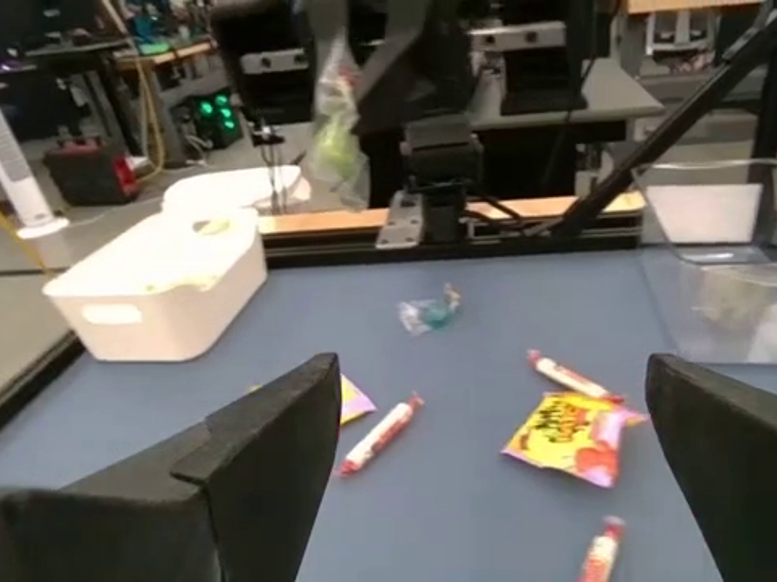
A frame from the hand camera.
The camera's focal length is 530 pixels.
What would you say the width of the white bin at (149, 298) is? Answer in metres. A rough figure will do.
0.20 m.

